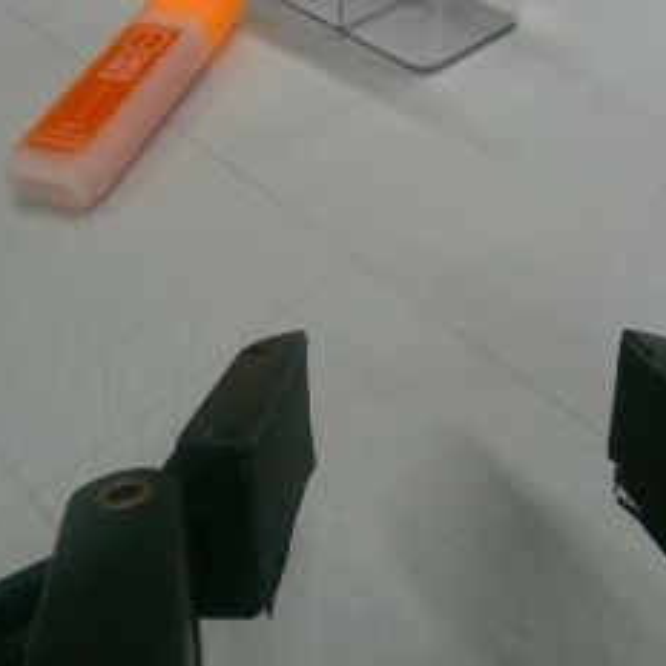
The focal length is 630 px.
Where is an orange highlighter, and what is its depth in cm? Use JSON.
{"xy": [122, 93], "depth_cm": 18.2}
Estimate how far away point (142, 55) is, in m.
0.193
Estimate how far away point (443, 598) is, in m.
0.117
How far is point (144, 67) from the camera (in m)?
0.190
